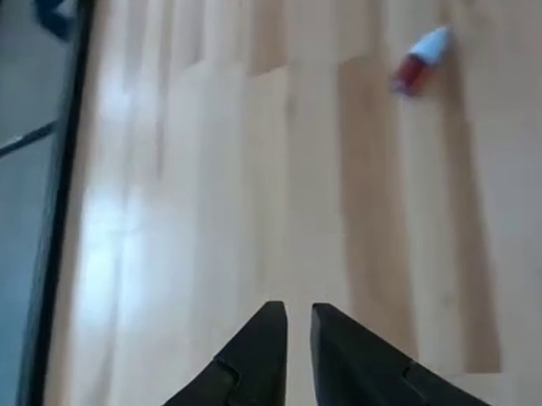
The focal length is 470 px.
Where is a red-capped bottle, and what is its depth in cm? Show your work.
Location: (425, 55)
Opposite edges: (402, 92), (442, 25)
Span in pixels = sqrt((442 - 402)^2 + (92 - 25)^2) = 78 px
Real span ≈ 5.0 cm
Distance from the camera = focal length * real span / span in pixels = 470 * 5.0 / 78 = 30.1 cm
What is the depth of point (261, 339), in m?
0.08
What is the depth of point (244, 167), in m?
0.38
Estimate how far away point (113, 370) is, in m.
0.40
